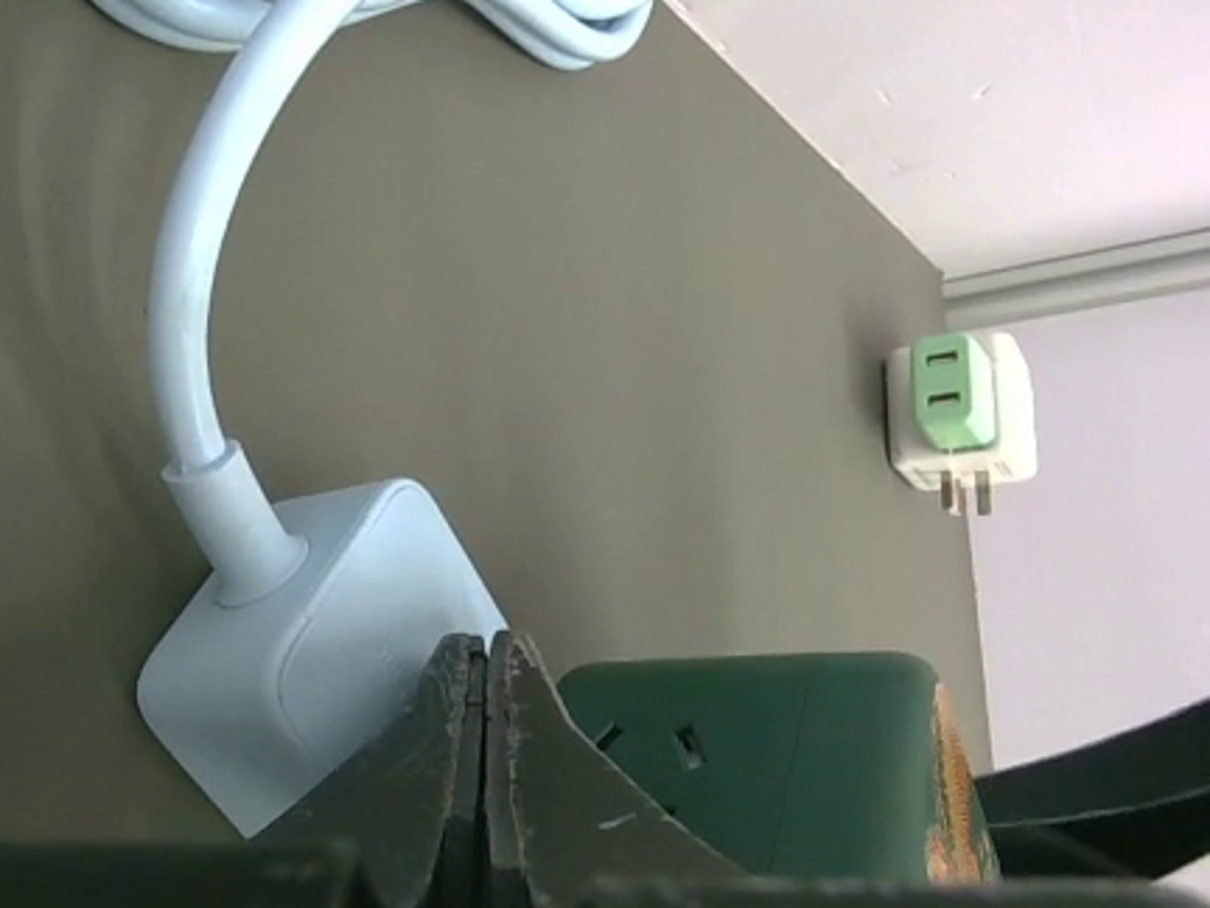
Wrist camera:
**Question:** will need to grip the green cube plug, how wide is it
**Answer:** About 3.1 cm

**Question:** How much does the green cube plug measure along its longest side?
**Answer:** About 4.7 cm

